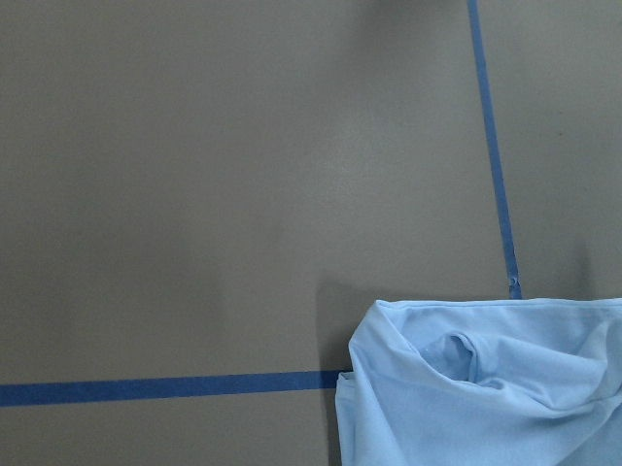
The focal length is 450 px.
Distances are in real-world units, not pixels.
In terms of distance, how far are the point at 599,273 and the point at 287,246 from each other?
257 mm

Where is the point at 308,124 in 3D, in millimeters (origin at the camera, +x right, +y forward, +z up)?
(-2, 309, 76)

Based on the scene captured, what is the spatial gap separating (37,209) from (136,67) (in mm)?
105

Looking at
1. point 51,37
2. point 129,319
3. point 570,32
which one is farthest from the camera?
point 570,32

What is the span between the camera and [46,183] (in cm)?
24.5

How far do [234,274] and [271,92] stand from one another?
0.127m

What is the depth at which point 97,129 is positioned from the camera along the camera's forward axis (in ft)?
0.857

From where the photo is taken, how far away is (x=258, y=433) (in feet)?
0.809

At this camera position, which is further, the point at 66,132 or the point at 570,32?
the point at 570,32

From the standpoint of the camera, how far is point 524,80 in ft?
1.269

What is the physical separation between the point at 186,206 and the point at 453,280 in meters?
0.185

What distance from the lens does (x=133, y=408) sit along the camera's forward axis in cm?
23.0

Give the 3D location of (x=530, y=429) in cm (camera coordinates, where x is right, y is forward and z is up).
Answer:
(13.7, 28.2, -12.2)

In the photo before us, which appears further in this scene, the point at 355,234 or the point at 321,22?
the point at 321,22

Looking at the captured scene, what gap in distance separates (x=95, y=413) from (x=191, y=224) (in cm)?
11.0

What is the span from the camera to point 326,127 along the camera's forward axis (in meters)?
0.313

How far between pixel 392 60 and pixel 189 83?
156 millimetres

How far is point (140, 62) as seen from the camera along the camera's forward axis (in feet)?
0.918

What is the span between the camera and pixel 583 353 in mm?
323

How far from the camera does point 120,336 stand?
9.32 inches

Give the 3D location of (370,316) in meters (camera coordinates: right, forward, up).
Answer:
(0.035, 0.265, -0.047)

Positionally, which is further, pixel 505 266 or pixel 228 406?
pixel 505 266

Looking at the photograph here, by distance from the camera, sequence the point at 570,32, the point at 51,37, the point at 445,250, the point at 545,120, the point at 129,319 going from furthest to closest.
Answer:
the point at 570,32, the point at 545,120, the point at 445,250, the point at 51,37, the point at 129,319
